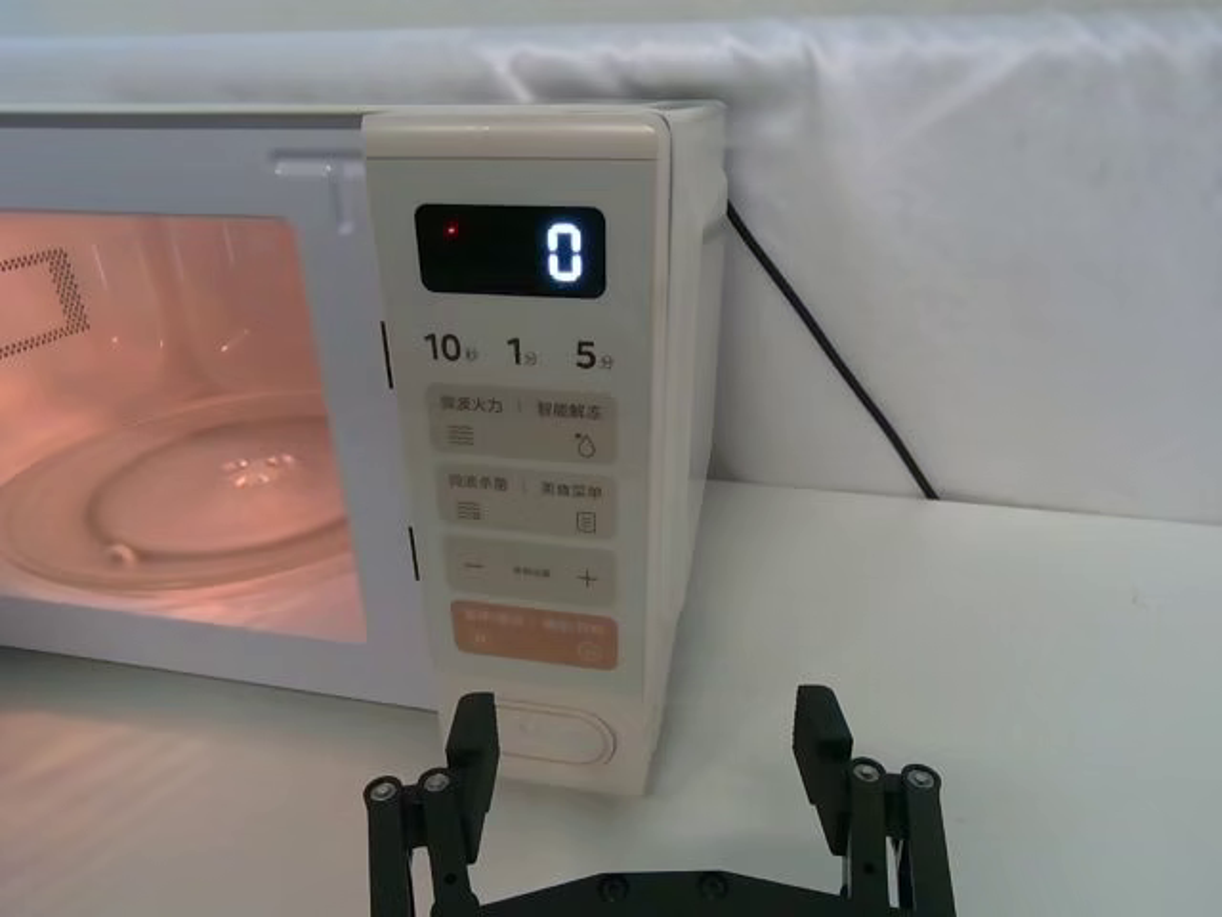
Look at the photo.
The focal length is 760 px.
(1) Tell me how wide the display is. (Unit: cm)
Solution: 2.3 centimeters
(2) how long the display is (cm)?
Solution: 5.2 centimeters
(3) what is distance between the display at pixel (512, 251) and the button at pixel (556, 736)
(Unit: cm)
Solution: 17.7 centimeters
